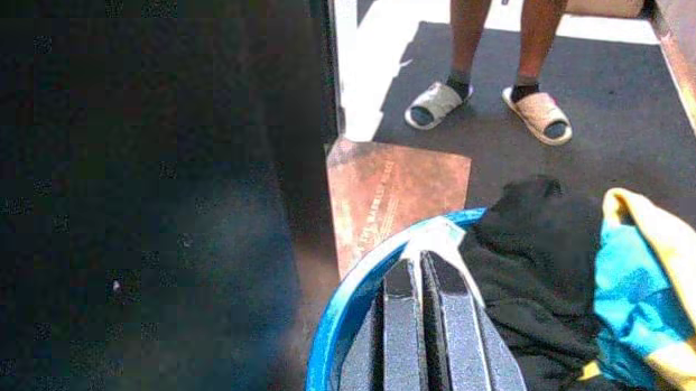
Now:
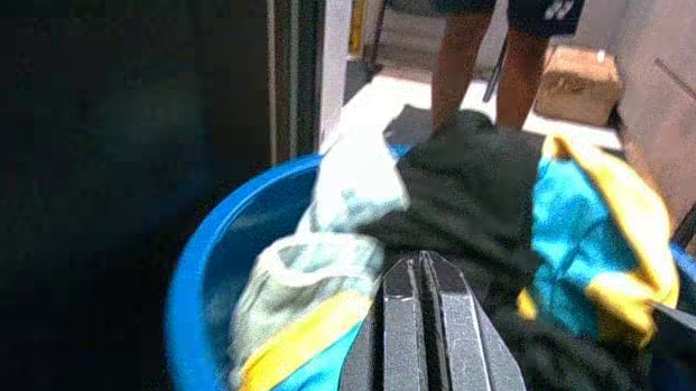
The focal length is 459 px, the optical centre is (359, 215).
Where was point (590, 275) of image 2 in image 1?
[650, 346]
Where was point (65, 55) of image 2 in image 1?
[204, 309]
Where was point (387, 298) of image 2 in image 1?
on the gripper
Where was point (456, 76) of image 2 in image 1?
[478, 3]
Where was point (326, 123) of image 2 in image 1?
[345, 71]
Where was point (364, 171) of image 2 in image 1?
hidden
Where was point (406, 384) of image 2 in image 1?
on the gripper
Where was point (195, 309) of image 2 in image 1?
out of view
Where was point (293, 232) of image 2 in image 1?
hidden
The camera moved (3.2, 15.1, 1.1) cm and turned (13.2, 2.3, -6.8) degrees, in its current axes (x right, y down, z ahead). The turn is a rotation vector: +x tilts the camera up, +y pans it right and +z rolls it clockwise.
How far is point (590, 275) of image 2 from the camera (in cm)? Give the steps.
Match in image 1: (650, 346)
Lens distortion: small
Without the rotation = (650, 346) rotated by (-13.2, -2.3, 6.8) degrees = (629, 502)
Parallax in y = 502 - 275 = 227 px
Pixels from centre = 502 - 215 = 287 px
Depth = (focal length * move down - pixels from centre * move ahead) / parallax = (459 * 15.1 - 287 * 1.1) / 227 = (6930.9 - 315.7) / 227 = 6615.2 / 227 = 29.1 cm
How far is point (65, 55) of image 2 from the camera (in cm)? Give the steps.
Match in image 1: (204, 309)
Lens distortion: small
Without the rotation = (204, 309) rotated by (-13.2, -2.3, 6.8) degrees = (153, 406)
Parallax in y = 406 - 55 = 351 px
Pixels from centre = 406 - 215 = 191 px
Depth = (focal length * move down - pixels from centre * move ahead) / parallax = (459 * 15.1 - 191 * 1.1) / 351 = (6930.9 - 210.1) / 351 = 6720.8 / 351 = 19.1 cm
